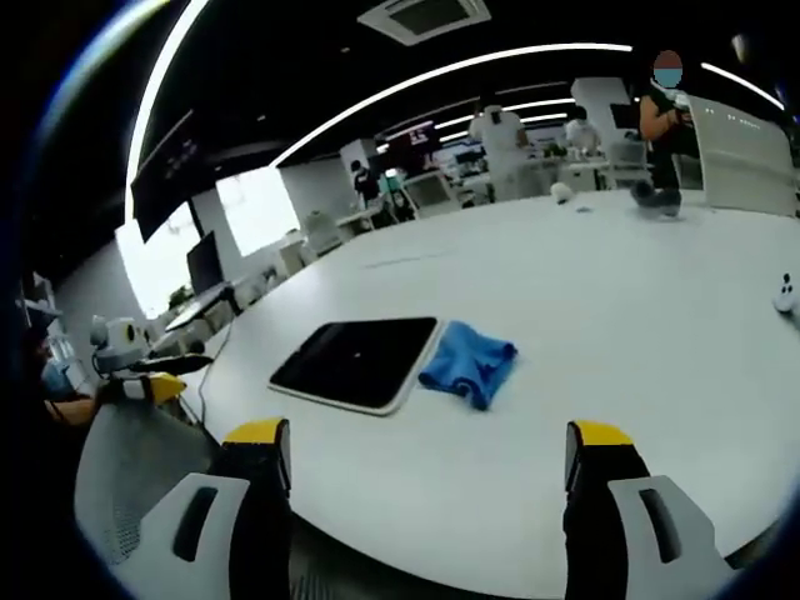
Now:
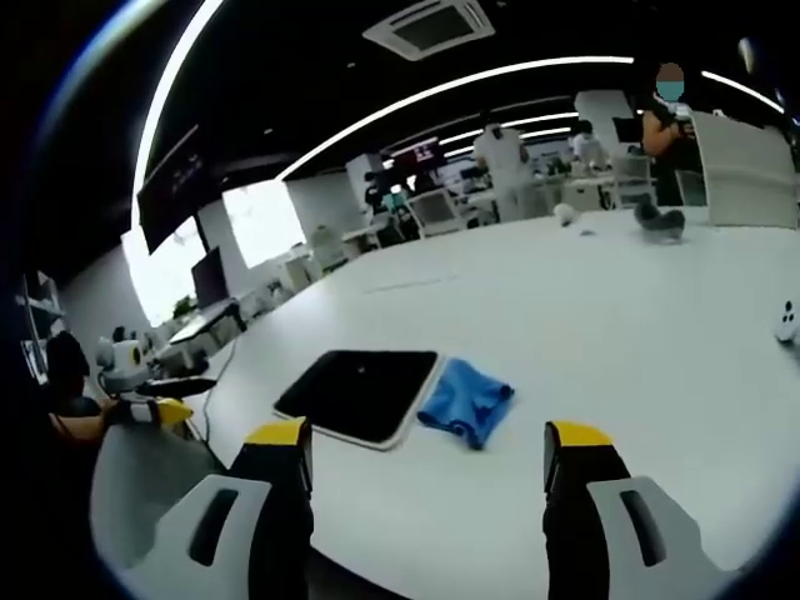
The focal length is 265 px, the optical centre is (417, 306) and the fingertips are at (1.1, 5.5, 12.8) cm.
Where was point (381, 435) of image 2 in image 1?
[380, 401]
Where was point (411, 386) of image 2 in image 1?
[411, 352]
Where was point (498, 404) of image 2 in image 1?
[501, 363]
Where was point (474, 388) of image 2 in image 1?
[476, 348]
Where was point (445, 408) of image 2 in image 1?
[447, 369]
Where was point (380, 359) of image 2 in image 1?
[378, 327]
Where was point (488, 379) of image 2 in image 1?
[490, 339]
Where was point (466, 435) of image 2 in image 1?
[471, 395]
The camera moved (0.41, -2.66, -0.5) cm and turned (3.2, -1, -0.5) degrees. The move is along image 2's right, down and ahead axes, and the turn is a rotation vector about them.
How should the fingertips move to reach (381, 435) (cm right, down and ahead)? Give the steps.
Same point in image 1: (380, 401)
Lens distortion: too large to triangulate
Depth ≈ 24.5 cm
Right of the camera ≈ -3.6 cm
Down from the camera ≈ 13.2 cm
Offset = (right, down, depth) − fingertips = (-3.6, 13.2, 24.5) − (1.1, 5.5, 12.8) = (-4.7, 7.7, 11.7) cm
Between the fingers? no
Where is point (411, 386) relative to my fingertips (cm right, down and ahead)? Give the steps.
Same point in image 1: (411, 352)
Lens distortion: too large to triangulate
Depth ≈ 30.4 cm
Right of the camera ≈ -0.6 cm
Down from the camera ≈ 9.6 cm
Offset = (right, down, depth) − fingertips = (-0.6, 9.6, 30.4) − (1.1, 5.5, 12.8) = (-1.7, 4.1, 17.6) cm
Between the fingers? no
